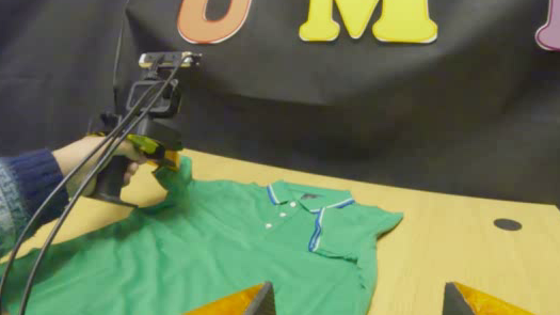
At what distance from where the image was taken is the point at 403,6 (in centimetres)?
62.7

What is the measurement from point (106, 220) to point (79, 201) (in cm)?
12.0

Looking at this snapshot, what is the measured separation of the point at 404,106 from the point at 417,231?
12.53 inches

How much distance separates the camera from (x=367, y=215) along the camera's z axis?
565 millimetres

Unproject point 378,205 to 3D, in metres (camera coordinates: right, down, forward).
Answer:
(0.184, 0.106, 0.626)

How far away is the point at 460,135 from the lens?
0.645 meters

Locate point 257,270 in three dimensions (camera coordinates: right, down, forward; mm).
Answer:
(-35, 165, 421)

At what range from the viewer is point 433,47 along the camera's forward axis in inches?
24.12

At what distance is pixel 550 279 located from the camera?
0.324 meters

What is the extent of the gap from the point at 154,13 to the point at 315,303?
107.4cm

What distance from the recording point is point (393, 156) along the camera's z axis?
73.8cm

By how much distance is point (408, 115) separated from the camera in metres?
0.690

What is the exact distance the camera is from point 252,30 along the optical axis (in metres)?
0.842

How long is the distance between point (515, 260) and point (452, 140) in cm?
34.6

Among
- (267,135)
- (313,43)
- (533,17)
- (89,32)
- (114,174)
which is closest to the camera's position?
(114,174)

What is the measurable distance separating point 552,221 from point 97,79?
1373 millimetres

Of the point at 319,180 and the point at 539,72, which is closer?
the point at 539,72

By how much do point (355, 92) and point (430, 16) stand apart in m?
0.251

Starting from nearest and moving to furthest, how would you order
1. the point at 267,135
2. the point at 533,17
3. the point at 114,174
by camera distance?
the point at 114,174 → the point at 533,17 → the point at 267,135

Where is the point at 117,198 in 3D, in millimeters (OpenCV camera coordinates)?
(-215, 60, 408)

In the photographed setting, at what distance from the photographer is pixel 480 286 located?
0.349 m

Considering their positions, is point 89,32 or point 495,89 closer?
point 495,89

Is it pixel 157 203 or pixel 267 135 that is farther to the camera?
pixel 267 135
